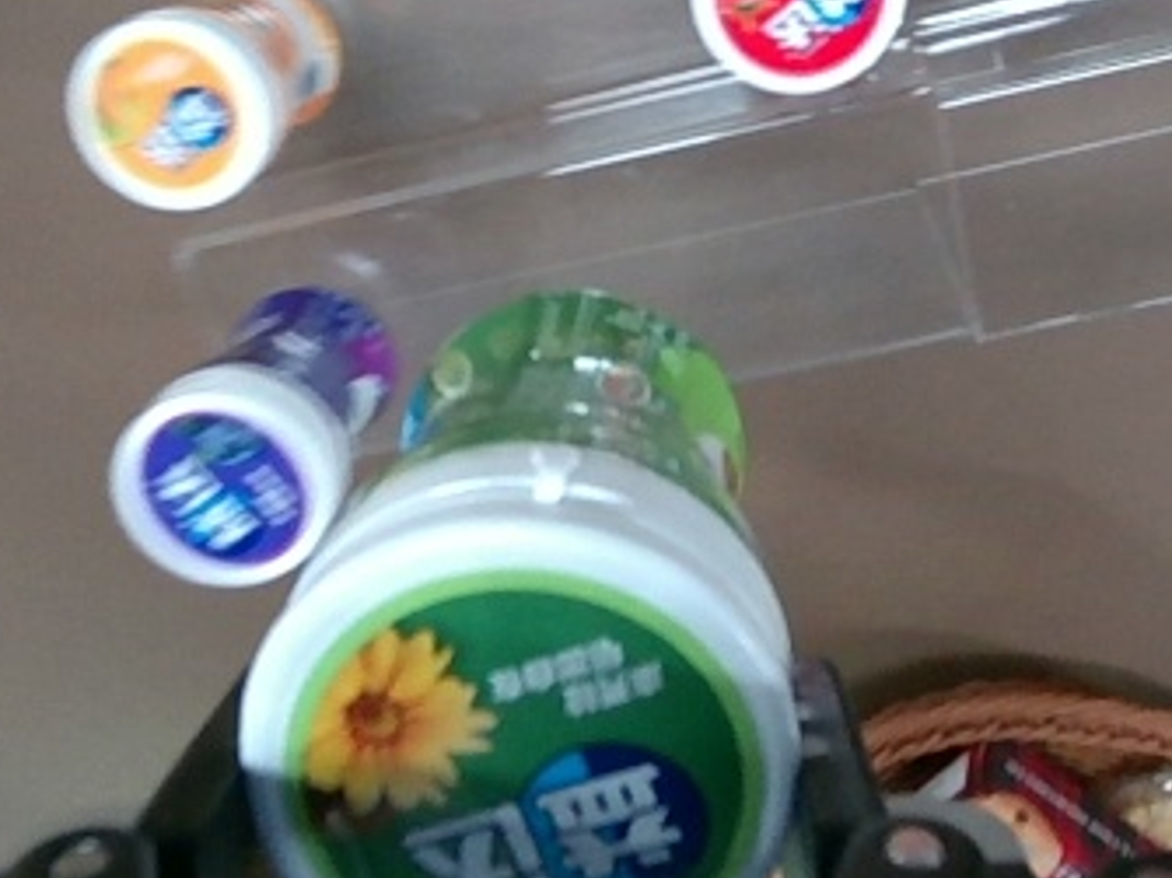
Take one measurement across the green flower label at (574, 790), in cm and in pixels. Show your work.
True size ≈ 4.5 cm
Edges: (296, 721), (755, 835)
Size in the image = sqrt((755 - 296)^2 + (835 - 721)^2) = 473 px
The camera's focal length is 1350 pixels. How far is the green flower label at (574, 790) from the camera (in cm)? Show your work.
Depth = focal length * true size / size in the image = 1350 * 4.5 / 473 = 12.8 cm
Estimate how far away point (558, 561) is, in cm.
12.5
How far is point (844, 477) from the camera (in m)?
0.578
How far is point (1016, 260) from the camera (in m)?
0.539
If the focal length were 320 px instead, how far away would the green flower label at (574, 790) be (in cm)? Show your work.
Depth = focal length * true size / size in the image = 320 * 4.5 / 473 = 3.0 cm
